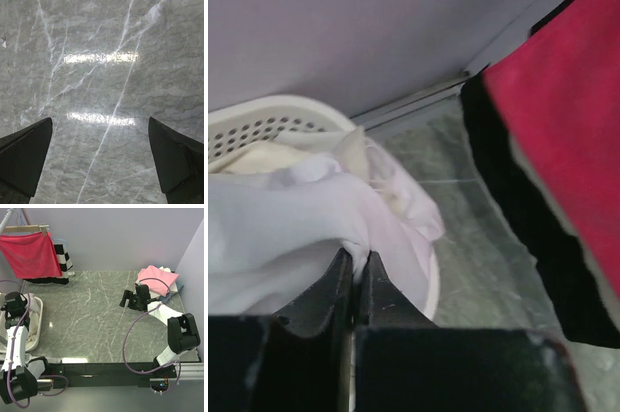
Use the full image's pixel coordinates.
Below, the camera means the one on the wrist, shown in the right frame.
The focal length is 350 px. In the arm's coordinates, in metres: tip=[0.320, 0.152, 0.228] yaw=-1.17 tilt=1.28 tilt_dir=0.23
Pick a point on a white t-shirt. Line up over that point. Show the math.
White t-shirt: pixel (243, 234)
Spot straight below the gripper: (264, 302)
Gap right in the image ≈ -0.046 m
Gap up in the image ≈ 0.013 m
Image right, in the arm's axes = (cos(yaw), sin(yaw)) = (cos(-1.17), sin(-1.17)) = (0.390, -0.921)
Image up, in the arm's axes = (-sin(yaw), cos(yaw)) = (0.921, 0.390)
Move = gap right * image right + gap up * image up = -0.046 * (0.390, -0.921) + 0.013 * (0.921, 0.390) = (-0.006, 0.047) m
Goal = tip + move = (0.320, 0.152) + (-0.006, 0.047) = (0.314, 0.199) m
Length of the move = sqrt((-0.006)^2 + 0.047^2) = 0.047 m
Already lined up (within 0.02 m)? 0.047 >= 0.02, so no
